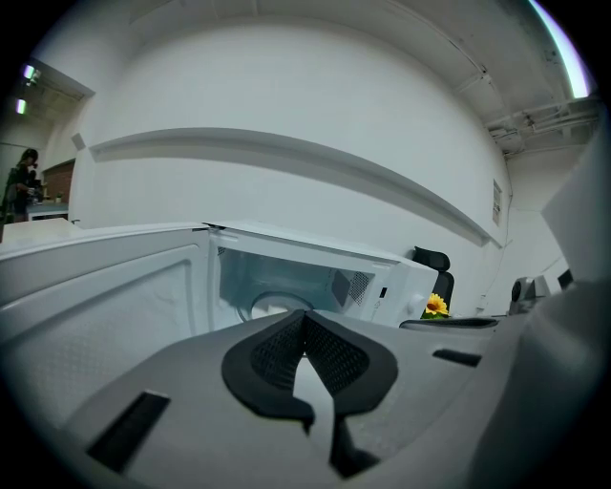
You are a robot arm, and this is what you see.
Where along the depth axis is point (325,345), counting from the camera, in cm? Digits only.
8
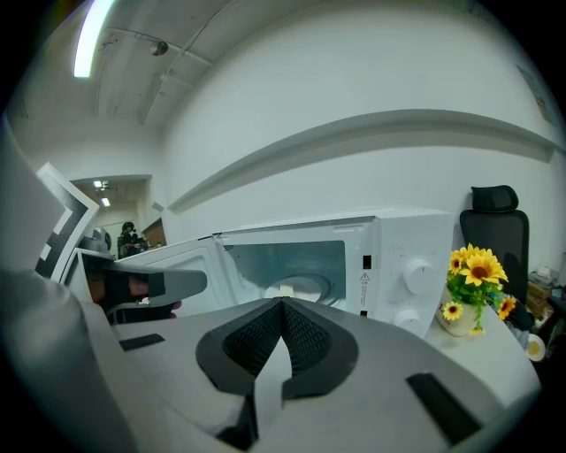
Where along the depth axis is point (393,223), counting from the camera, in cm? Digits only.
13
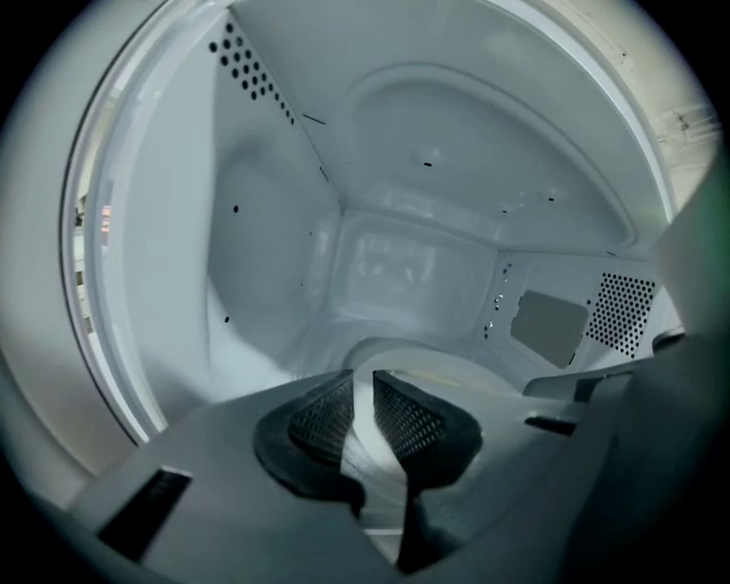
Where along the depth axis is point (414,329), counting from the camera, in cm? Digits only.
29
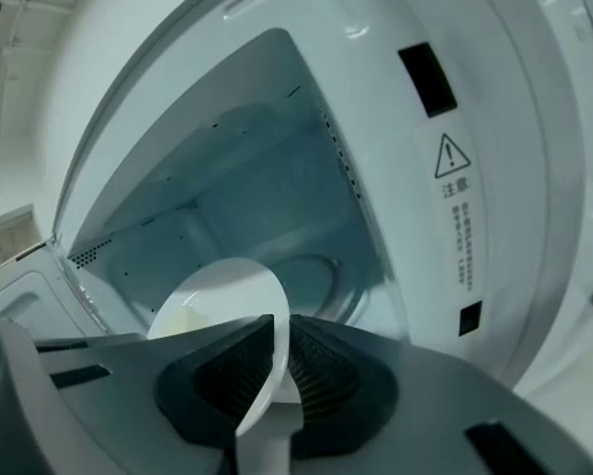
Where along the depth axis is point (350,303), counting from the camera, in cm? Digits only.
18
